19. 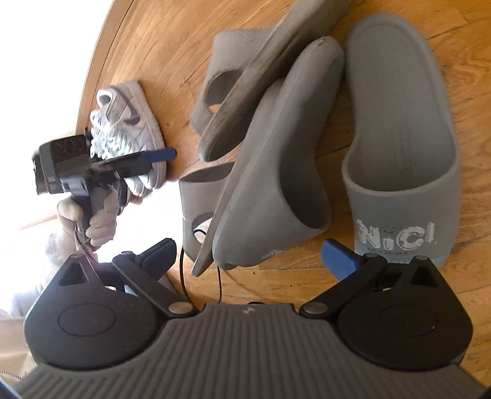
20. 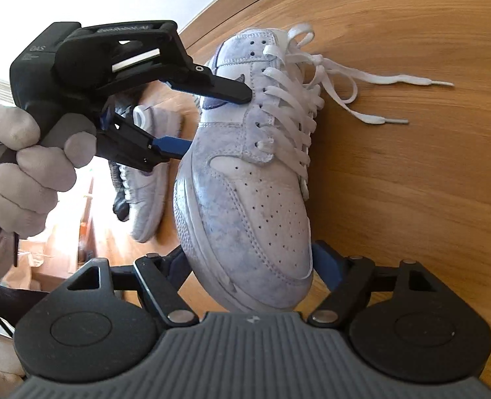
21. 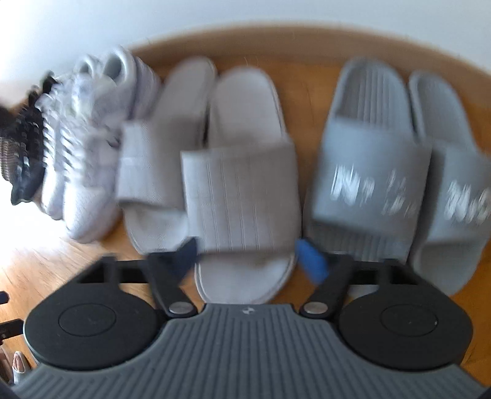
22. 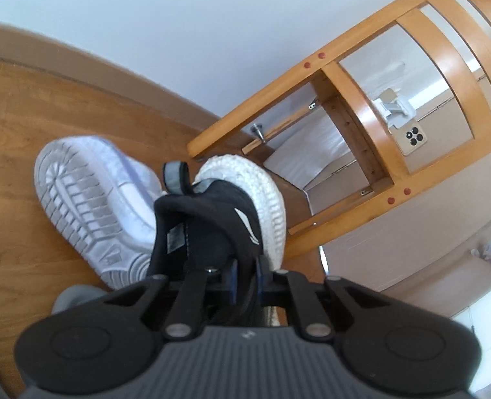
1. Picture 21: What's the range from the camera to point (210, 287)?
The camera is separated from point (210, 287) by 17 cm.
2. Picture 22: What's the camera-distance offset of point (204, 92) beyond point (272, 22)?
Relative to point (272, 22), point (204, 92) is further back by 12 cm.
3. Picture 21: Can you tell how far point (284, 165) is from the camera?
The camera is separated from point (284, 165) by 16 cm.
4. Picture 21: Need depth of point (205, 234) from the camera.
The distance between the camera and point (205, 234) comes out to 15 cm.
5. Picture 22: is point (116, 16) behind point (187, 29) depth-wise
No
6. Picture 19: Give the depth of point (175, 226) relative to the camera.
The range from the camera to point (175, 226) is 48 cm.
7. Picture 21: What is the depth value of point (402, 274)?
Point (402, 274) appears at a camera distance of 8 cm.
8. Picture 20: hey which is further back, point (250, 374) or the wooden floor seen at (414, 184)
Of point (250, 374) and the wooden floor seen at (414, 184), the one sitting further away is the wooden floor seen at (414, 184).
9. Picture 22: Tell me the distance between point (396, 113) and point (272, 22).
The distance separating point (396, 113) and point (272, 22) is roughly 29 cm.
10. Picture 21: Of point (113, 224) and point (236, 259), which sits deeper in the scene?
Ranking point (113, 224) and point (236, 259) by depth, the farther comes out as point (113, 224).
